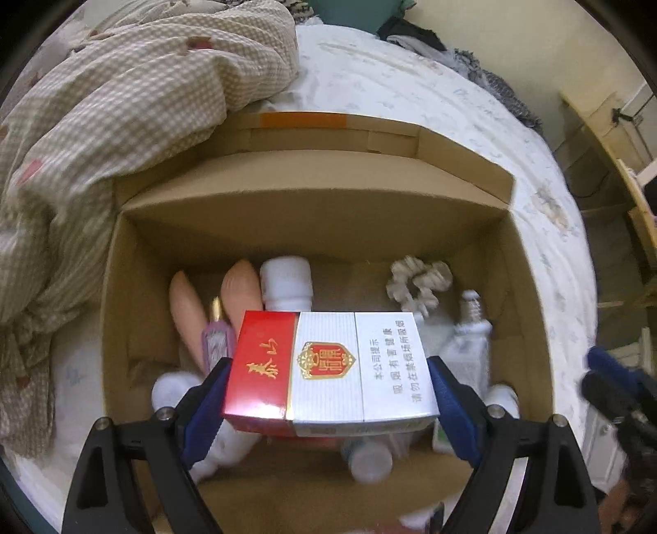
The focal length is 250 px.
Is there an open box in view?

yes

